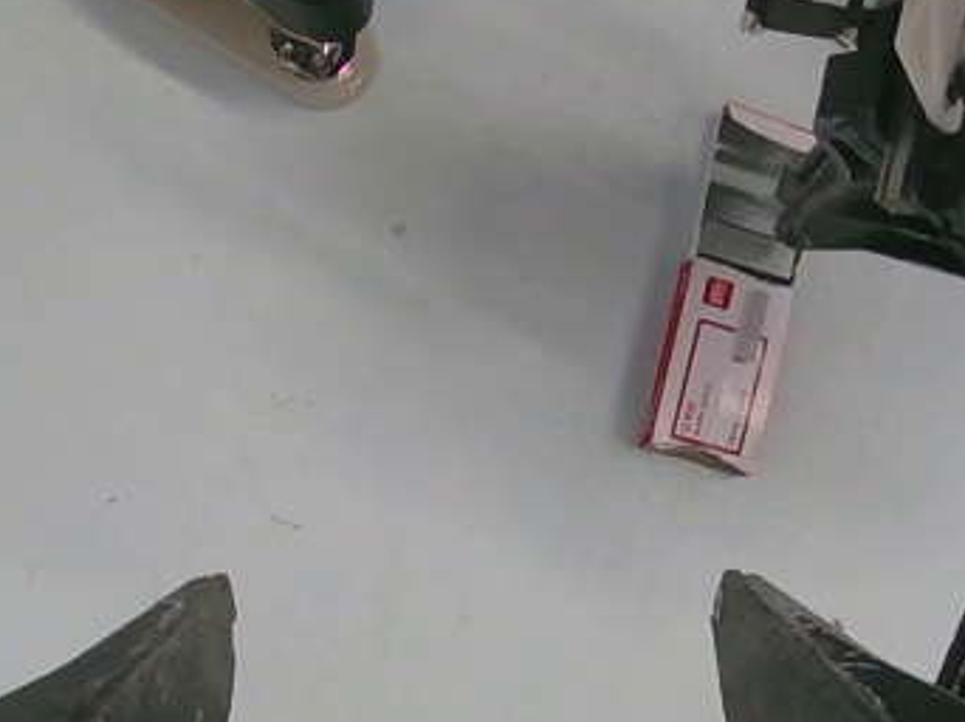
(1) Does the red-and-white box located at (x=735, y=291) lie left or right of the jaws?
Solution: Right
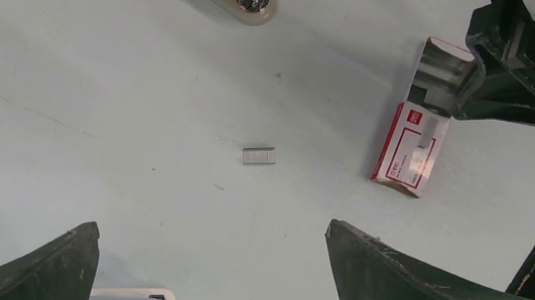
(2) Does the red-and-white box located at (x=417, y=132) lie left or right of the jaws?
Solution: Right
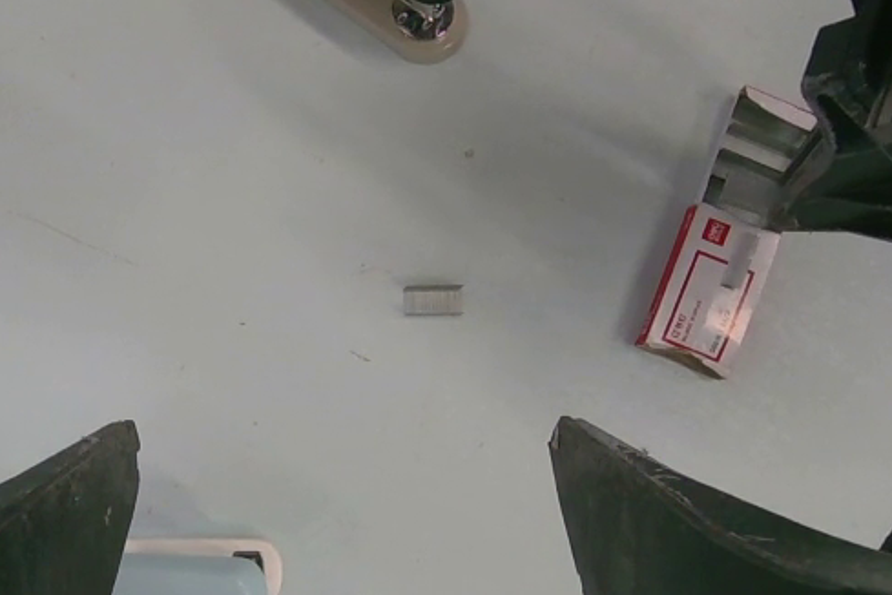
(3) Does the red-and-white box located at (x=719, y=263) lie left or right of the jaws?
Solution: Right
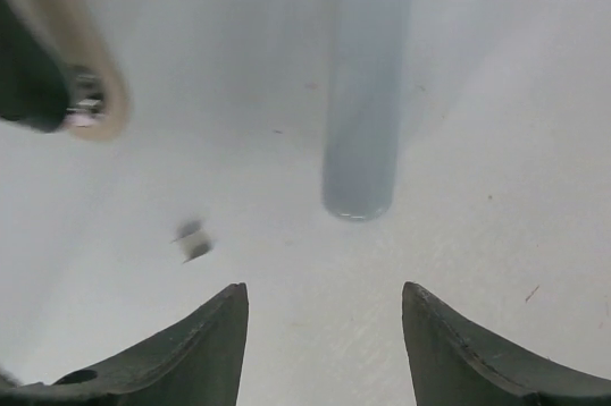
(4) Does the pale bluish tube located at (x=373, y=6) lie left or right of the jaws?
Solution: Right
